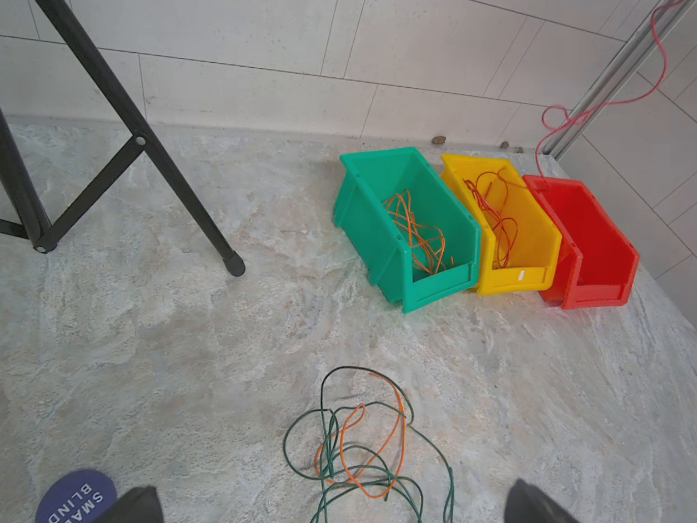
Which direction, left or right, aligns the end effector with the green bin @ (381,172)?
A: left B: right
Answer: B
How far does the hand have to reach forward to get level with the green bin?
A: 42.0 cm B: 23.1 cm
Answer: A
Would the purple disc remain out ahead of the end effector after it moves 20 cm forward?
A: No B: Yes
Answer: A
Check whether the purple disc lies right of the TCP.
A: Yes B: No
Answer: B
